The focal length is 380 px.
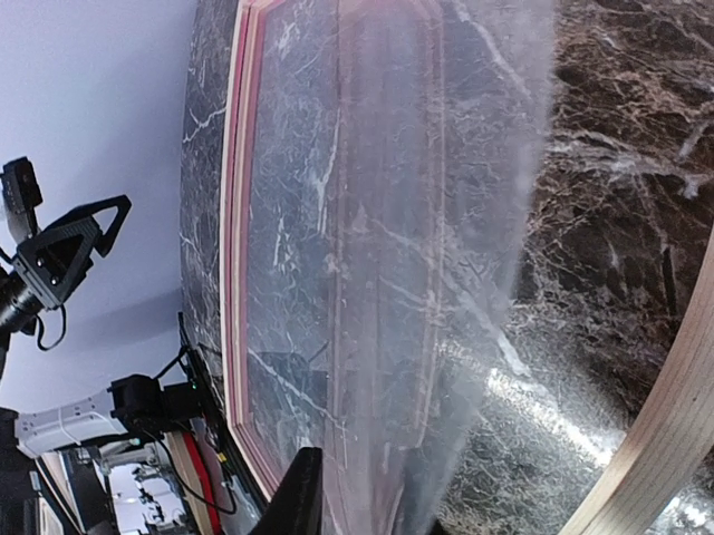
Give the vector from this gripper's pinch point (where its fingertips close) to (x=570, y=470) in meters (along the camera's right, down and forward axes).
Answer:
(0.071, 0.013, 0.003)

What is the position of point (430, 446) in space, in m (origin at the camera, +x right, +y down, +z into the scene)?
(0.036, 0.078, 0.152)

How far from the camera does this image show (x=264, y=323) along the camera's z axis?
30.1cm

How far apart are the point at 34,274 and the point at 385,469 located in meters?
0.317

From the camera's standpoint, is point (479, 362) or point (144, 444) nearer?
point (479, 362)

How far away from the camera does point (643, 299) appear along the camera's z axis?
7.8 centimetres

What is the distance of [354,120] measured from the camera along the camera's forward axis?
17.4cm

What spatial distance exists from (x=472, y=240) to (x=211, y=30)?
0.450 m

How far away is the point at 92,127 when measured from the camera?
51.1cm

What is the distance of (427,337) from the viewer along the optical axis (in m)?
0.149

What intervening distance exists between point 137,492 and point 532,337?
4.101 meters

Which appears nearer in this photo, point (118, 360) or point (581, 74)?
point (581, 74)

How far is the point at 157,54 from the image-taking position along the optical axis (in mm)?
524

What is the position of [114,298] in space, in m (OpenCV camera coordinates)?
(-0.441, 0.057, 0.634)

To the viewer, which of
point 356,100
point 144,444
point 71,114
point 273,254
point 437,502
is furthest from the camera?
point 144,444

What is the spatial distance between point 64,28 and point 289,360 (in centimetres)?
63.6

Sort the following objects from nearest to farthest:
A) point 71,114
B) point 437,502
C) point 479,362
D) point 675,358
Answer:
point 675,358, point 479,362, point 437,502, point 71,114

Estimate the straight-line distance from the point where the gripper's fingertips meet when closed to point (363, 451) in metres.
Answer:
0.115

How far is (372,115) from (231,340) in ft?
0.847

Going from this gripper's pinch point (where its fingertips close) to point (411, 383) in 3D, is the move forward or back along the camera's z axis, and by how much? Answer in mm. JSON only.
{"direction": "forward", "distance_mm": 66}

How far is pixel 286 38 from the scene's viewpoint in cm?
22.8

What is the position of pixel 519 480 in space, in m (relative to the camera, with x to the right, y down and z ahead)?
(0.062, 0.076, 0.113)

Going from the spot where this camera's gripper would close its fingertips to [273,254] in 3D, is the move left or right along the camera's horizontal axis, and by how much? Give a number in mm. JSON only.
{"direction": "left", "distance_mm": 52}

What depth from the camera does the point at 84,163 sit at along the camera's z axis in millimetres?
525

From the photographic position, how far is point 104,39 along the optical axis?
46.4 centimetres

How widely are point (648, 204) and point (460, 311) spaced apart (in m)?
0.076

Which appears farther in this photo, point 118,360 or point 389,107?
point 118,360
